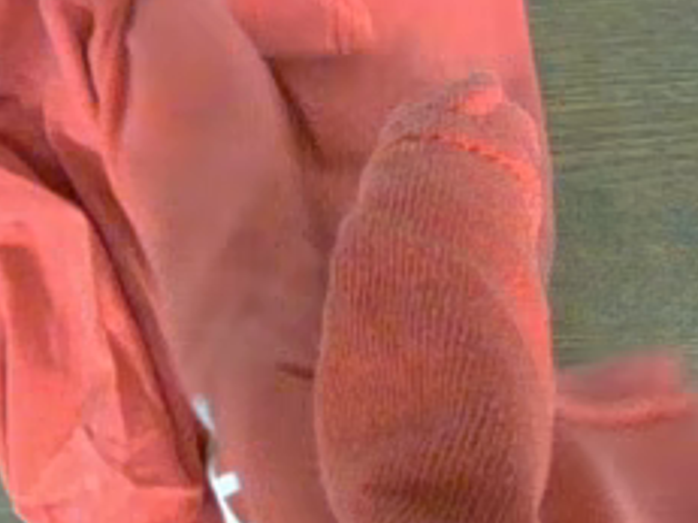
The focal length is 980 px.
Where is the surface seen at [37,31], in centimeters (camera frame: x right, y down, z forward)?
(-12.2, -9.1, 41.1)

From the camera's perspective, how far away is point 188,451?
0.388 metres

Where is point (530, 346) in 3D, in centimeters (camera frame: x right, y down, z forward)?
(2.1, 1.0, 11.3)

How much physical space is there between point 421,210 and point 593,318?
0.917ft

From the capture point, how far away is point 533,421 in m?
0.109

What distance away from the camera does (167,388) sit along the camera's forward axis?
397 mm

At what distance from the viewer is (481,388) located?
0.108 meters

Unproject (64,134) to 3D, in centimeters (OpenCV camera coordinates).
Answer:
(-11.3, -5.1, 41.3)

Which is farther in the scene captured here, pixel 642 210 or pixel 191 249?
pixel 642 210

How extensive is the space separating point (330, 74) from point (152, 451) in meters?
0.165

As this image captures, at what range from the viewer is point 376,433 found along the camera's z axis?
112mm

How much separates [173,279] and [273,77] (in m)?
0.099

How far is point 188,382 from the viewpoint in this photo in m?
0.353

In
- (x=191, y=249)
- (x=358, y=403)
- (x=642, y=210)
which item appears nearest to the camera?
(x=358, y=403)

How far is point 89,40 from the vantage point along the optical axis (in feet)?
1.316

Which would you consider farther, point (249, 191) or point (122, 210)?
point (122, 210)

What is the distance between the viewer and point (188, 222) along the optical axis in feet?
1.172

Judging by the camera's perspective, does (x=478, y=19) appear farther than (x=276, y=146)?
Yes

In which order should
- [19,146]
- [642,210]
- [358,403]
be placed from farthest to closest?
1. [19,146]
2. [642,210]
3. [358,403]

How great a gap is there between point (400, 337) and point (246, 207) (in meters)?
0.245

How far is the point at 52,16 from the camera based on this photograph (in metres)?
0.393

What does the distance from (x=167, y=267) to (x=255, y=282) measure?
0.036 m
